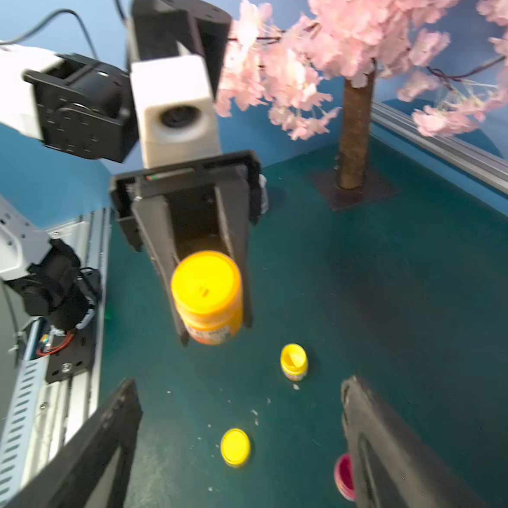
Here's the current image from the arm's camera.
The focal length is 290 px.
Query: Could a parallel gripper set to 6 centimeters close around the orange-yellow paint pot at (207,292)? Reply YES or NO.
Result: YES
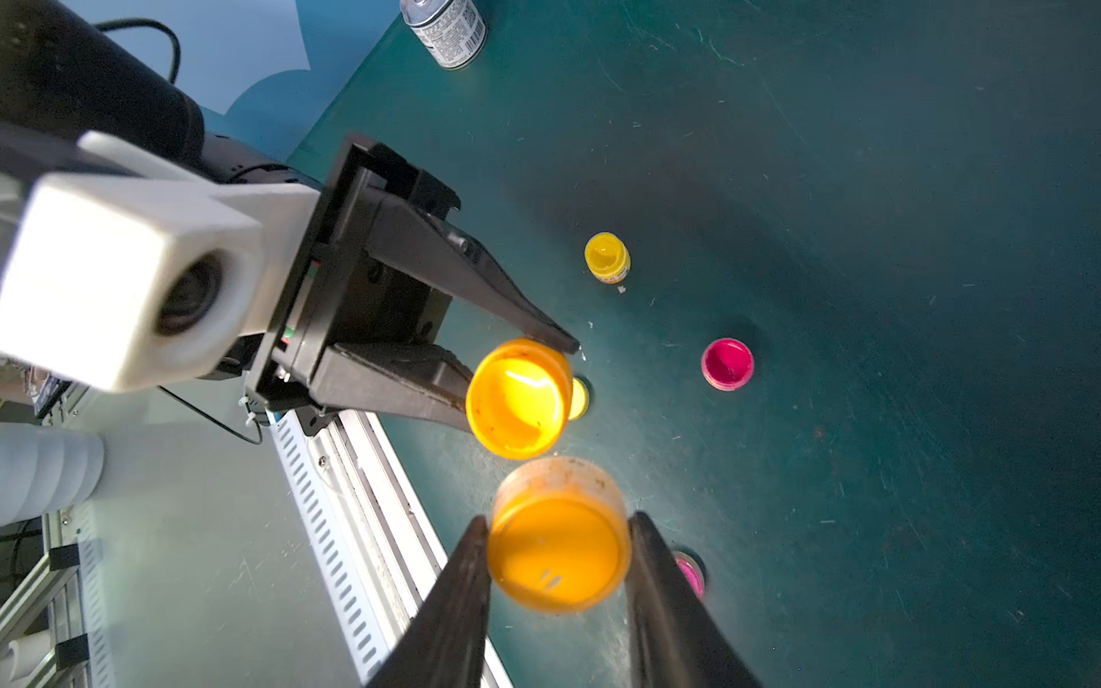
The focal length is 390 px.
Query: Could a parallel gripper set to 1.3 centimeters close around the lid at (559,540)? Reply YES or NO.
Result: NO
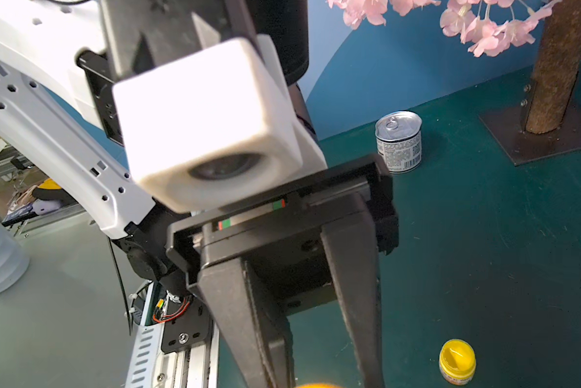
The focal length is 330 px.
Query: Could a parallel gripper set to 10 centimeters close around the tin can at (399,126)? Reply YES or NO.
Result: YES
